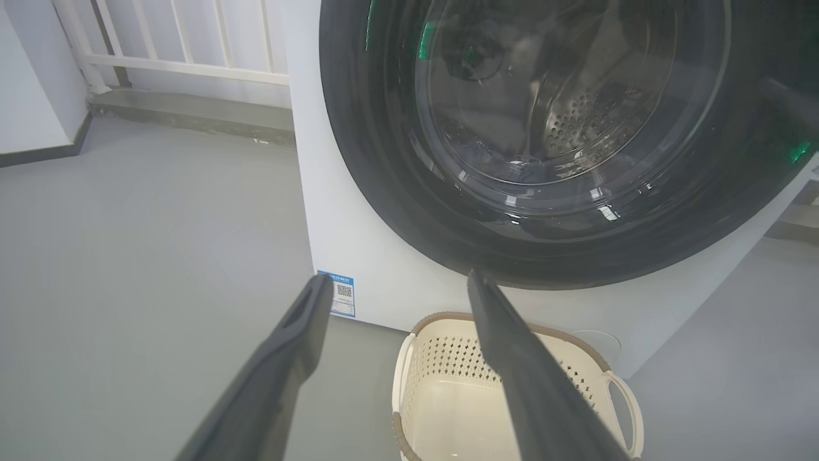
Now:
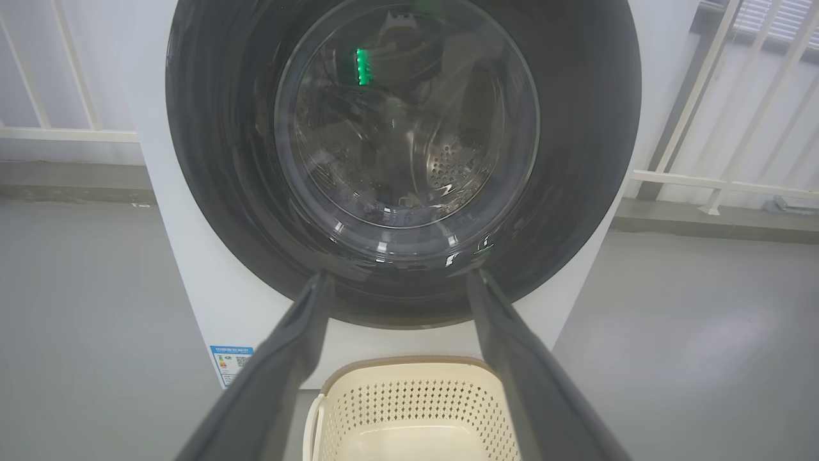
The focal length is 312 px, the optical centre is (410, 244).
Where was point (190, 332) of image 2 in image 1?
[296, 258]
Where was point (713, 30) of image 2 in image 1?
out of view
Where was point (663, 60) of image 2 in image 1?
out of view
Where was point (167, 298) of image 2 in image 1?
[279, 225]
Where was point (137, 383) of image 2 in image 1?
[251, 292]
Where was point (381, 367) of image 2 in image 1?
[468, 323]
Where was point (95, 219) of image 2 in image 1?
[224, 149]
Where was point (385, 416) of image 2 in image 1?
[463, 371]
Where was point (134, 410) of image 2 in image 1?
[248, 313]
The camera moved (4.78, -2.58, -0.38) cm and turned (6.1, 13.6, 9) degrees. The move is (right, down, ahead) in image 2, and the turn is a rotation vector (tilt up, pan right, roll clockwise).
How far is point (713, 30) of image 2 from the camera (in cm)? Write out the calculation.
Same point in image 1: out of view, so can't triangulate
Estimated depth ≈ 88.0 cm
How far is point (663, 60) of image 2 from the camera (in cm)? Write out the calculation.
Same point in image 1: out of view, so can't triangulate
Estimated depth ≈ 32.7 cm
